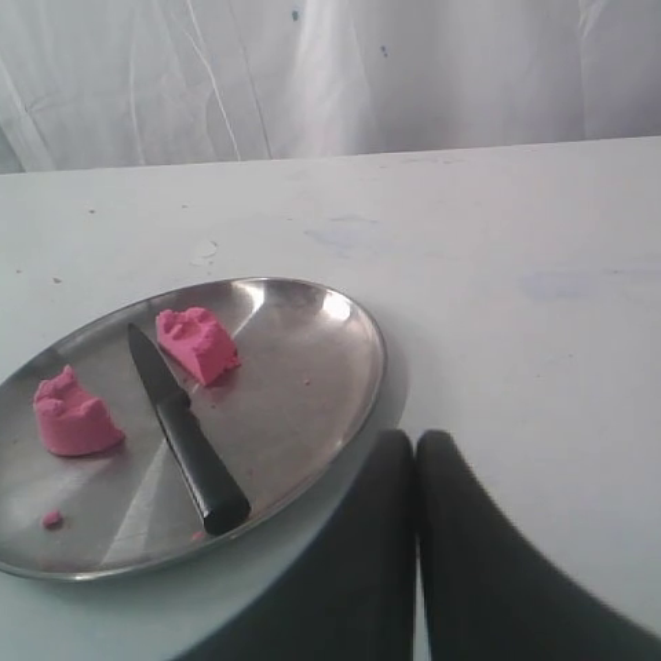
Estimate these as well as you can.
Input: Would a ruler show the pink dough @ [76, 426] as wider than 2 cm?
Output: Yes.
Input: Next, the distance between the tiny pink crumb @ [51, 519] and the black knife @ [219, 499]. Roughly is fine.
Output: Just about 10 cm.
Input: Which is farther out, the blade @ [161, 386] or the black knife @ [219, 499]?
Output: My answer is the blade.
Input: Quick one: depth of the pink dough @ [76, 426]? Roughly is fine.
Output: Around 38 cm.
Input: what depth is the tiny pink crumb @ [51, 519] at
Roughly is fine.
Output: Depth: 35 cm.
